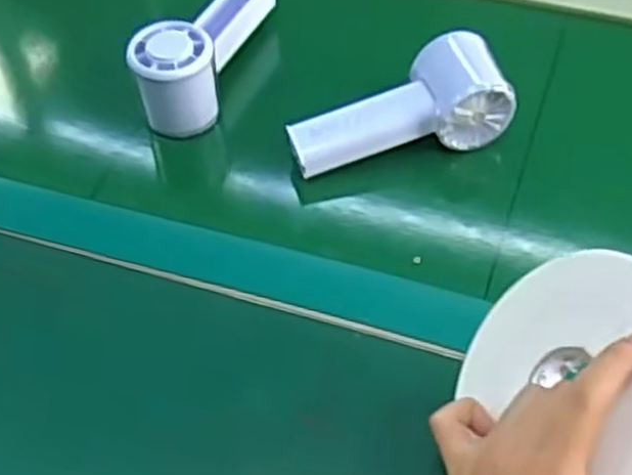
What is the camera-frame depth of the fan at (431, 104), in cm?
54.7
